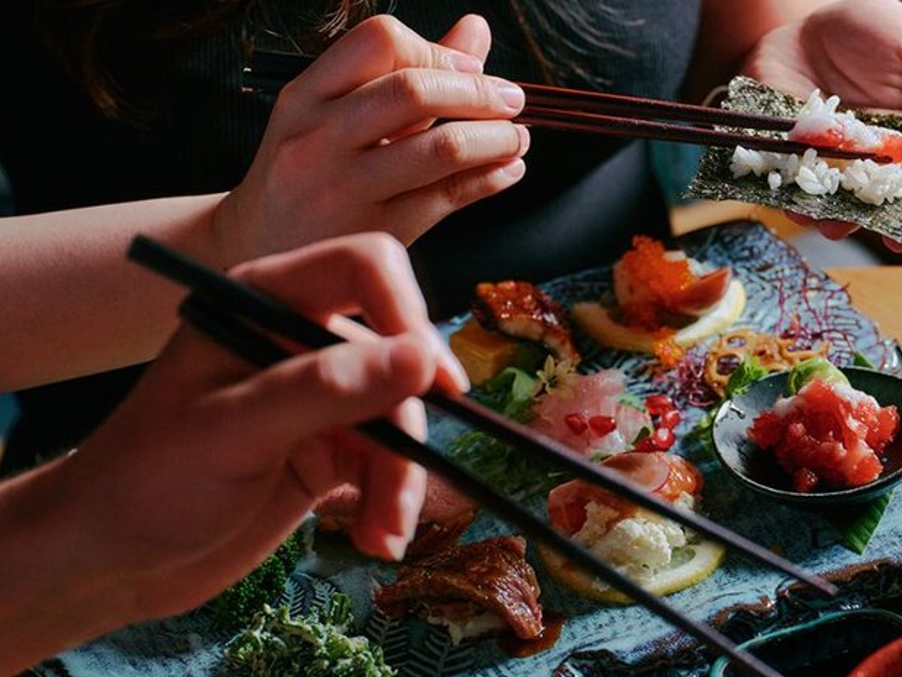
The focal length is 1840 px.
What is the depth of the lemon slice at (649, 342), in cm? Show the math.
Endpoints: (577, 325), (747, 300)
Actual span ~ 10.0 cm
Span in pixels = sqrt((747 - 577)**2 + (325 - 300)**2) = 172 px
Depth = focal length * actual span / span in pixels = 1840 * 10.0 / 172 = 107.0 cm
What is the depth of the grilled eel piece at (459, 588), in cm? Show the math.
Endpoints: (375, 596), (543, 616)
Actual span ~ 7.6 cm
Span in pixels = sqrt((543 - 375)**2 + (616 - 596)**2) = 169 px
Depth = focal length * actual span / span in pixels = 1840 * 7.6 / 169 = 82.7 cm
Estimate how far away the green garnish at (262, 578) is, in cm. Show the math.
Endpoints: (211, 628), (304, 551)
Actual span ~ 5.5 cm
Span in pixels = sqrt((304 - 211)**2 + (628 - 551)**2) = 121 px
Depth = focal length * actual span / span in pixels = 1840 * 5.5 / 121 = 83.6 cm
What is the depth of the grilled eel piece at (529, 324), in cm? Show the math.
Endpoints: (474, 304), (579, 352)
Actual span ~ 6.6 cm
Span in pixels = sqrt((579 - 474)**2 + (352 - 304)**2) = 115 px
Depth = focal length * actual span / span in pixels = 1840 * 6.6 / 115 = 105.6 cm
